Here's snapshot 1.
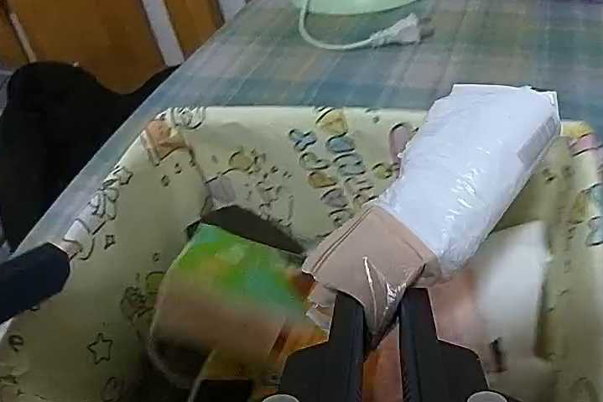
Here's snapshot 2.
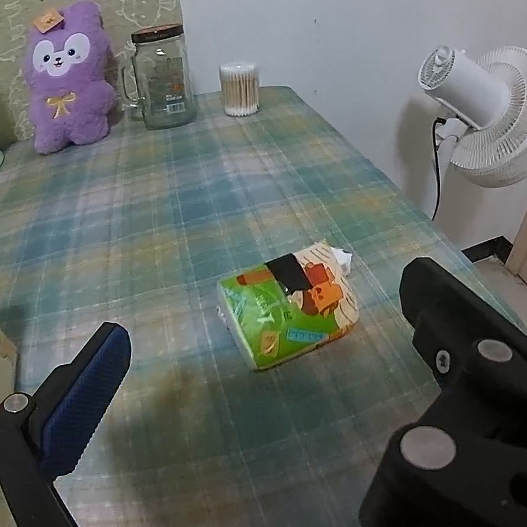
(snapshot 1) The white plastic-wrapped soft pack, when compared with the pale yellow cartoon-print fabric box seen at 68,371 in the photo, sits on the right.
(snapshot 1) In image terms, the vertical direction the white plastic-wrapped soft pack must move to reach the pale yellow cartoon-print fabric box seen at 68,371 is down.
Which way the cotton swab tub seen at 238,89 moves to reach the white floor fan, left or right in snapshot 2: right.
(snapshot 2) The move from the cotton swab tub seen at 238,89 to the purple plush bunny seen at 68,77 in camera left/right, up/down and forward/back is 232 millimetres to the left, 12 millimetres up and 72 millimetres back.
